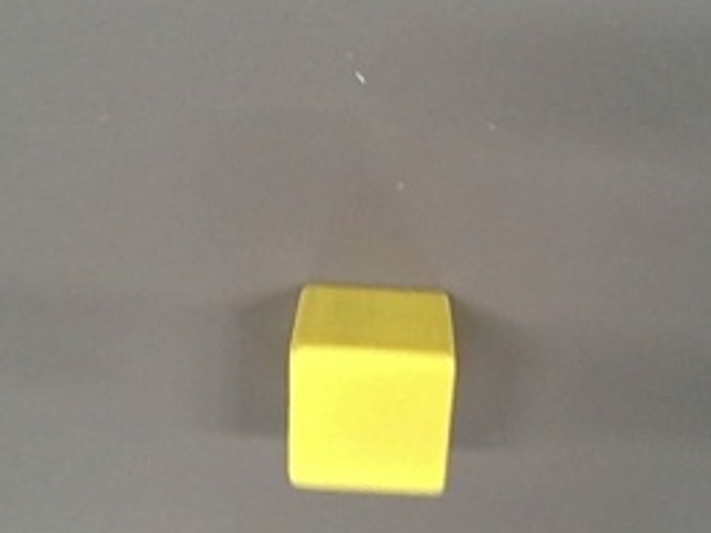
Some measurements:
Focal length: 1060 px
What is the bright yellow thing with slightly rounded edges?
It is a cube-shaped block.
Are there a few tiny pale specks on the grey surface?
Yes, a few.
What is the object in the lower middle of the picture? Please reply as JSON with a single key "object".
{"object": "block"}
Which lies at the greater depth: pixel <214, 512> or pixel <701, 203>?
pixel <214, 512>
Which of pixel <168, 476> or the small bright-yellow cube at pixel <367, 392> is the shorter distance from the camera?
the small bright-yellow cube at pixel <367, 392>
